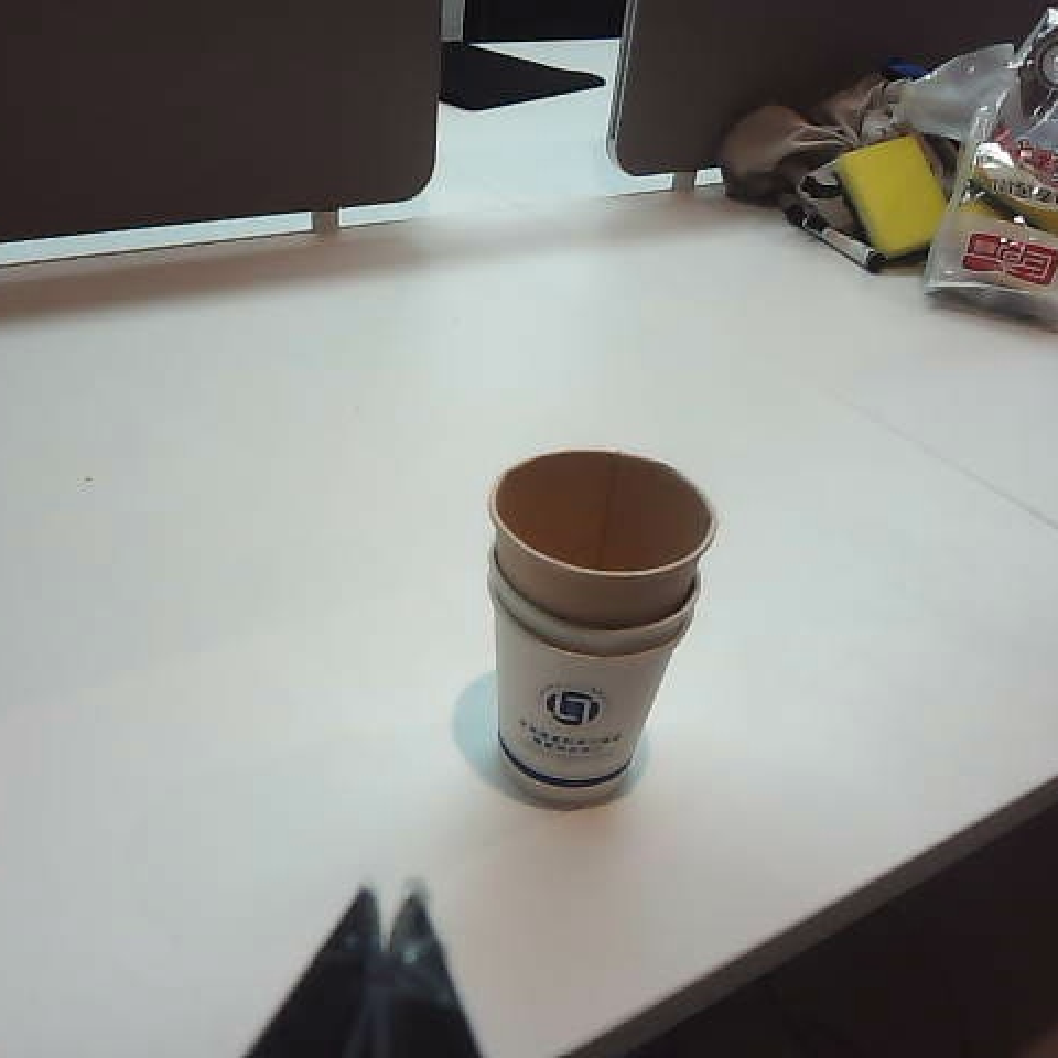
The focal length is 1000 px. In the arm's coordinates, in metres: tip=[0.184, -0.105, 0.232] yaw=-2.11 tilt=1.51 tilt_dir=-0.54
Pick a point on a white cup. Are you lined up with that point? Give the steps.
White cup: pixel (571, 708)
Spot straight below the gripper: below the image
Gap right in the image ≈ 0.039 m
Gap up in the image ≈ 0.200 m
Image right, in the arm's axes = (cos(yaw), sin(yaw)) = (cos(-2.11), sin(-2.11)) = (-0.513, -0.858)
Image up, in the arm's axes = (-sin(yaw), cos(yaw)) = (0.858, -0.513)
Move = gap right * image right + gap up * image up = 0.039 * (-0.513, -0.858) + 0.200 * (0.858, -0.513) = (0.152, -0.136) m
New position = tip + move = (0.184, -0.105) + (0.152, -0.136) = (0.336, -0.241) m
Distance to move = sqrt(0.152^2 + (-0.136)^2) = 0.204 m
Lined up (within 0.02 m)? 0.204 >= 0.02, so no
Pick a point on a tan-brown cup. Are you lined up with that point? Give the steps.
Tan-brown cup: pixel (605, 534)
Spot straight below the gripper: below the image
Gap right in the image ≈ 0.052 m
Gap up in the image ≈ 0.256 m
Image right, in the arm's axes = (cos(yaw), sin(yaw)) = (cos(-2.11), sin(-2.11)) = (-0.513, -0.858)
Image up, in the arm's axes = (-sin(yaw), cos(yaw)) = (0.858, -0.513)
Move = gap right * image right + gap up * image up = 0.052 * (-0.513, -0.858) + 0.256 * (0.858, -0.513) = (0.193, -0.176) m
New position = tip + move = (0.184, -0.105) + (0.193, -0.176) = (0.377, -0.281) m
Distance to move = sqrt(0.193^2 + (-0.176)^2) = 0.261 m
Lined up (within 0.02 m)? 0.261 >= 0.02, so no
